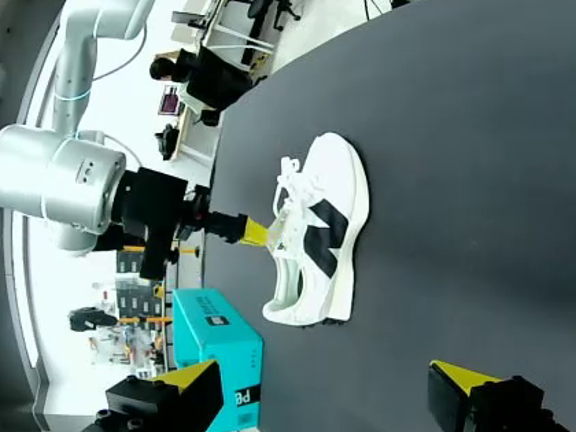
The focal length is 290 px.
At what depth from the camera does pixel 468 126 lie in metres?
0.28

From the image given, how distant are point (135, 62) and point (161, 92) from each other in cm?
55.8

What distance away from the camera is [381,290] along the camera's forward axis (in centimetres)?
36.2

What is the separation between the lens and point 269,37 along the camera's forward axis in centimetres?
303.5

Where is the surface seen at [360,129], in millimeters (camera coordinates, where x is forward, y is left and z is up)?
(437, -110, 140)

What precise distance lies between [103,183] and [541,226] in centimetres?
42.7

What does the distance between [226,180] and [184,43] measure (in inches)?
119.41

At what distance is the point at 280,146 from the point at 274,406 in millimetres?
611

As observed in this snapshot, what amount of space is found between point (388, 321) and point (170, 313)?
3166mm

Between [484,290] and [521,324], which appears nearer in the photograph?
[521,324]

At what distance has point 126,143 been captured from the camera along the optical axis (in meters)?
2.81

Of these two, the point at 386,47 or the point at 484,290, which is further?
the point at 386,47

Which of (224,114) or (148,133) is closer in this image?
(224,114)

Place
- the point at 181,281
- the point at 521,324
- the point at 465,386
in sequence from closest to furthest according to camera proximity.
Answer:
1. the point at 465,386
2. the point at 521,324
3. the point at 181,281

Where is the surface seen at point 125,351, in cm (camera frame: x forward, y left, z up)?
(298.1, 214.3, -161.2)

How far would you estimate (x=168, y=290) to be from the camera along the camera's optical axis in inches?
124.49

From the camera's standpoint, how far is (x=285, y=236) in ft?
1.27

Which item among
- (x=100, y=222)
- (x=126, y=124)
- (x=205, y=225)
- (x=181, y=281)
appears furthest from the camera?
(x=181, y=281)

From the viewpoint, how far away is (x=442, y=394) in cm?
7.2

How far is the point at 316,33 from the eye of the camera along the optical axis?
7.027ft

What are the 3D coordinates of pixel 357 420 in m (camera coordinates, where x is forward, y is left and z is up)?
(0.356, -0.100, -0.313)

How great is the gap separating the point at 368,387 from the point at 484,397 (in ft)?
1.20

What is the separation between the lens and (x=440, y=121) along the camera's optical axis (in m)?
0.31
